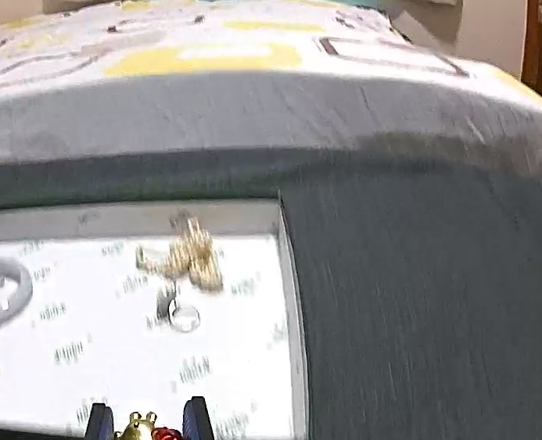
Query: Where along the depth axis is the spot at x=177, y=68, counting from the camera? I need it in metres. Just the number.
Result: 0.57
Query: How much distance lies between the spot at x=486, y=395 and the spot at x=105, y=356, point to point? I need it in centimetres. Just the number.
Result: 22
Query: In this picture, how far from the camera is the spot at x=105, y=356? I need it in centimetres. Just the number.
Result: 25
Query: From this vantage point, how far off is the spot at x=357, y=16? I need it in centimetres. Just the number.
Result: 142
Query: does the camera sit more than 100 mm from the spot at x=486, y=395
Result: yes
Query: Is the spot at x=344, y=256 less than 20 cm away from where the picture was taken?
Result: no
